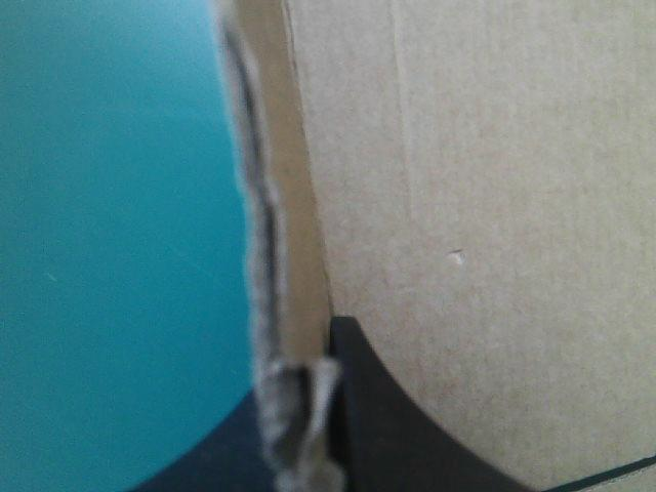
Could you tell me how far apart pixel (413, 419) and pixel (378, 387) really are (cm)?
around 1.0 centimetres
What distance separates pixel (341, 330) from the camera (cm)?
around 10.9 centimetres
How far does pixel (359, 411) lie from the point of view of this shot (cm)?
around 7.8 centimetres
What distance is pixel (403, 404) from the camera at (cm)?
around 8.0 centimetres
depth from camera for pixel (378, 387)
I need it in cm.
around 8.5 centimetres
